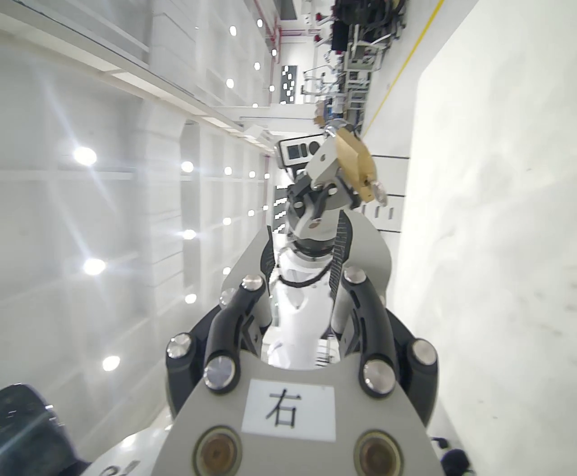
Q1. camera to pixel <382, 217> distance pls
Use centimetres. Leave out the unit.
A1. 194

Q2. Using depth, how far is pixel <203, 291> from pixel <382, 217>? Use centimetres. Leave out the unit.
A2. 457

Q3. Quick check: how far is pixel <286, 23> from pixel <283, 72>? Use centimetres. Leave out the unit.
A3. 137

